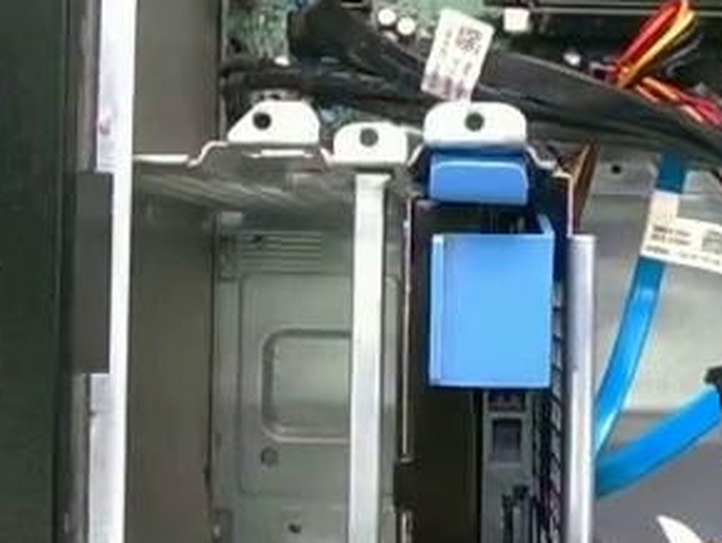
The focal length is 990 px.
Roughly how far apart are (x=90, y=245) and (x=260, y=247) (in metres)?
0.167

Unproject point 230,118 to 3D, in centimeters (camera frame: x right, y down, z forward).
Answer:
(-4.0, -4.8, 31.2)

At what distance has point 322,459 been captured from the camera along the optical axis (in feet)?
1.074

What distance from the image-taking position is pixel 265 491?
329mm

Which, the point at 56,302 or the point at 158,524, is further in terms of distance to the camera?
the point at 158,524

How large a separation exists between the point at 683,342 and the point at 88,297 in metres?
0.217

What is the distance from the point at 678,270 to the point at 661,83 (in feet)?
0.271

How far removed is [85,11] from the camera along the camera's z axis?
6.33 inches

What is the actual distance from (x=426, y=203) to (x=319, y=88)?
98 mm

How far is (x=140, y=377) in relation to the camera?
0.245 meters

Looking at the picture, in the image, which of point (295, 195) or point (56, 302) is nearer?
point (56, 302)

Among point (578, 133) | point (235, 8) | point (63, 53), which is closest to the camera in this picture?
point (63, 53)

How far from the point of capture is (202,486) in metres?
0.314

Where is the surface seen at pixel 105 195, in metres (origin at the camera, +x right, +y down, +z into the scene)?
(-0.040, -0.012, 0.163)

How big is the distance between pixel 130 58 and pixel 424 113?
0.100 m

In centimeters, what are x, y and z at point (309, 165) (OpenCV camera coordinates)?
(-1.0, -2.1, 19.3)

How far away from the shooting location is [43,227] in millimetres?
158

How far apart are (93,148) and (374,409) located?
6.3 cm

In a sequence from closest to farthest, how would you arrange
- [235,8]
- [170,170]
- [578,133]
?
[170,170] < [578,133] < [235,8]

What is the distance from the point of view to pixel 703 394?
0.718ft

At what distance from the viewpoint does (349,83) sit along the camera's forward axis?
0.254 meters

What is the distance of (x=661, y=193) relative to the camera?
26.0 centimetres
